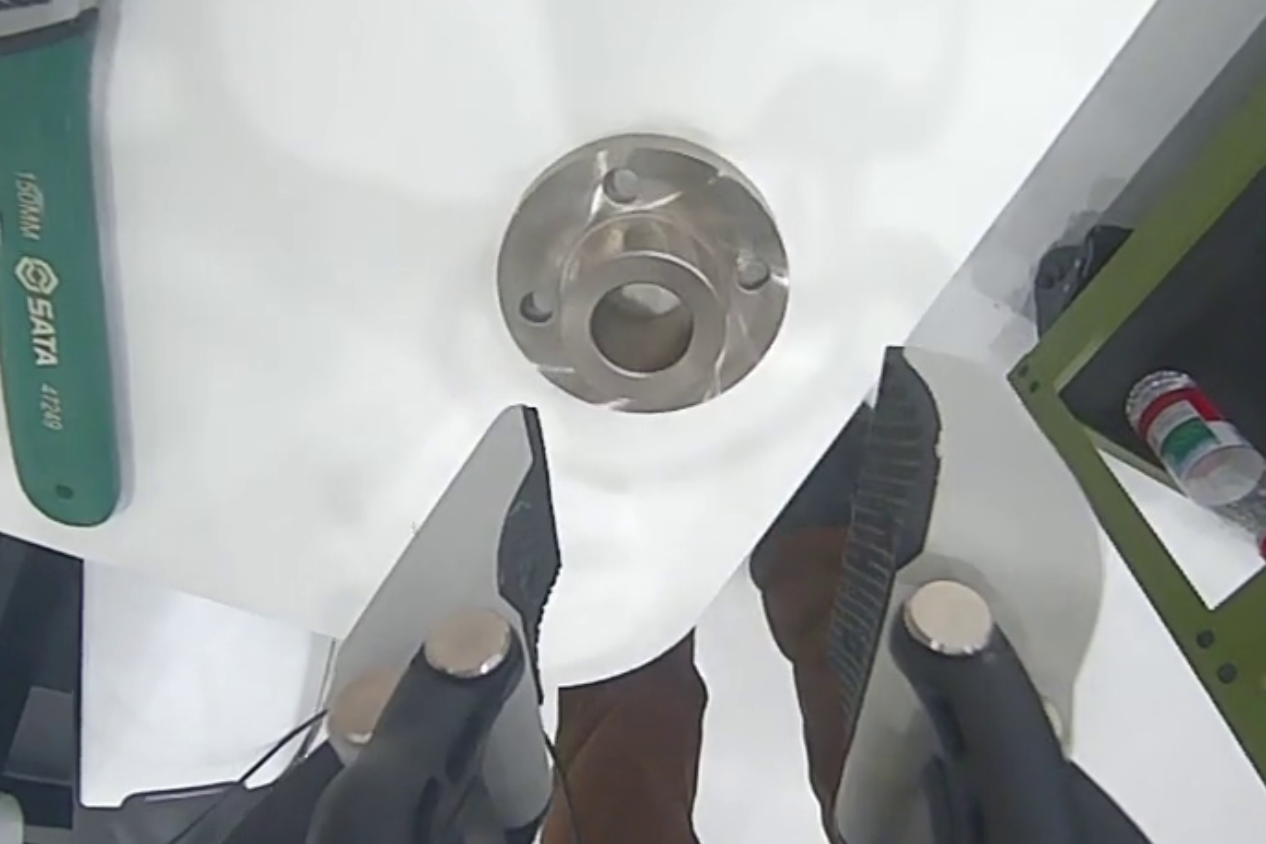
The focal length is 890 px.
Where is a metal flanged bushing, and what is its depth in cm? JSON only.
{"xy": [640, 269], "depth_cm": 16.2}
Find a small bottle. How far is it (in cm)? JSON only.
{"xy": [1180, 424], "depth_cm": 73.8}
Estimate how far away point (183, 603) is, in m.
0.602
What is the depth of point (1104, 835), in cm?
7.5
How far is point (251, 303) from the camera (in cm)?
17.7
